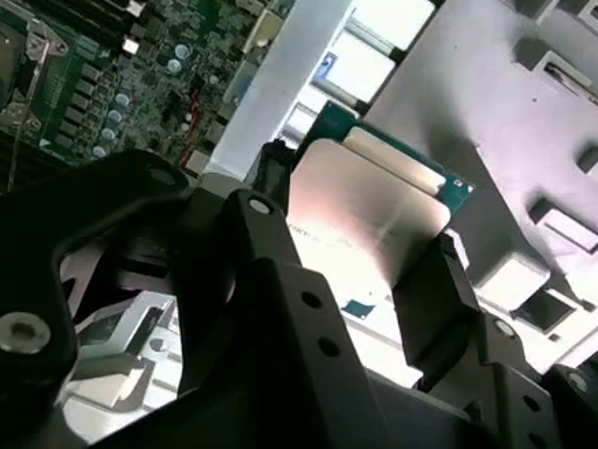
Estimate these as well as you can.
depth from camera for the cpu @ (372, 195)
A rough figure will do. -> 6 inches
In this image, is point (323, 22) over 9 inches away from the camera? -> no
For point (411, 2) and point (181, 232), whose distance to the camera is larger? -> point (411, 2)
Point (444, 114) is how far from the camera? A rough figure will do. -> 14 inches
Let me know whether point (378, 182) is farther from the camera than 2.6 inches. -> yes
